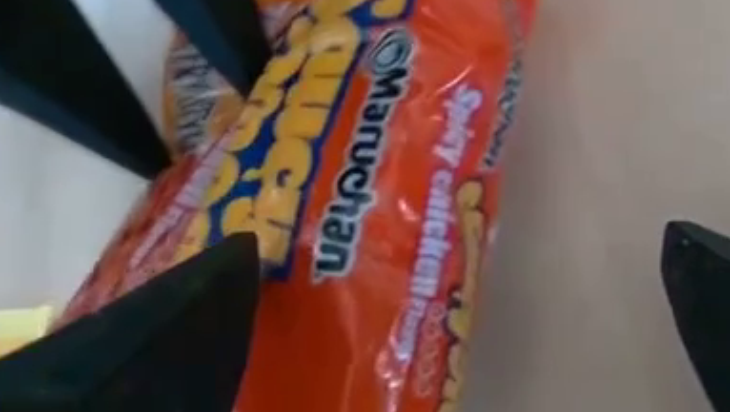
farthest of the point at (631, 187) and the point at (363, 222) ... the point at (631, 187)
sensor-to-point at (361, 309) distance ... 4in
camera depth of the point at (397, 159) ... 4in
estimated depth of the point at (250, 98) ... 5in
sensor-to-point at (626, 391) distance ... 5in
